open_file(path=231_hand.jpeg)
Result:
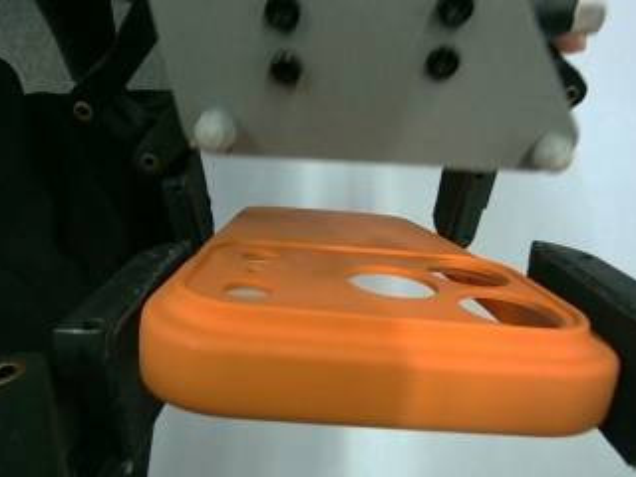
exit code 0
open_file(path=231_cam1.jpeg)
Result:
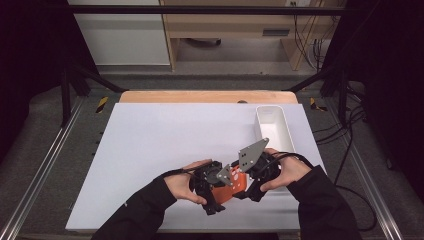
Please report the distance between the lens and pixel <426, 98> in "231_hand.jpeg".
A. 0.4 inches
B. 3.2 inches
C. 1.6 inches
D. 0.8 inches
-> B. 3.2 inches
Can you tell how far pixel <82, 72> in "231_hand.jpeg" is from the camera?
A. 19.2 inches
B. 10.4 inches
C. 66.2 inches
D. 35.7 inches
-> A. 19.2 inches
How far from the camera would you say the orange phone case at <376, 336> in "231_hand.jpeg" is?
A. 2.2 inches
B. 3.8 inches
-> A. 2.2 inches
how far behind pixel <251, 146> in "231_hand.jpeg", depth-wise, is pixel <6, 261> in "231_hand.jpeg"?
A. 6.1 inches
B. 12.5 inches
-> A. 6.1 inches
